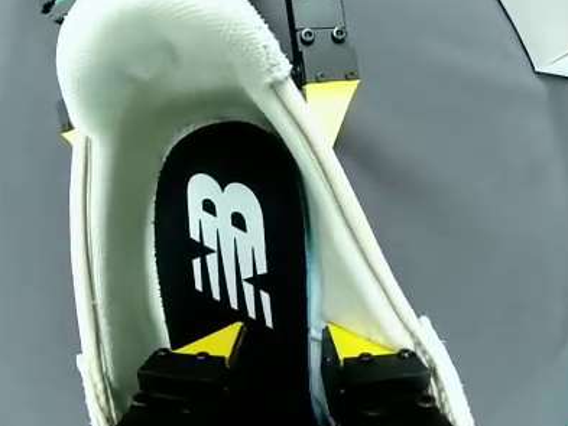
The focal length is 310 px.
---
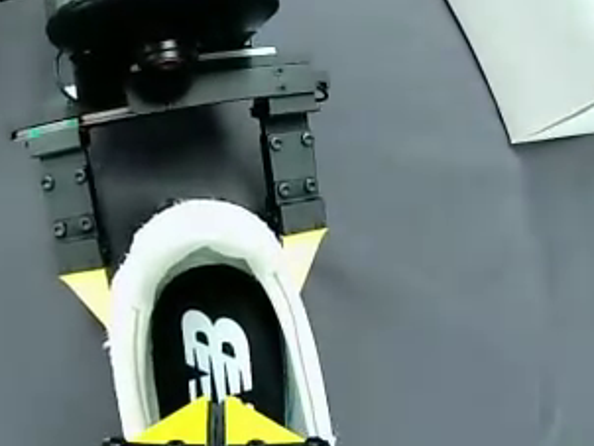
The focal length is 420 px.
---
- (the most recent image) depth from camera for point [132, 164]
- around 8.6in
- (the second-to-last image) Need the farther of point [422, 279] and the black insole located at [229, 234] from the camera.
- point [422, 279]
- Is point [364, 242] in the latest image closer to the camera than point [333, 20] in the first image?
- no
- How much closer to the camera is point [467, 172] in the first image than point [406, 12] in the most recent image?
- 5.3in
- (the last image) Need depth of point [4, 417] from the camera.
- around 6.8in
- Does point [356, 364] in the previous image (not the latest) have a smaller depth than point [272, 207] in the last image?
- yes
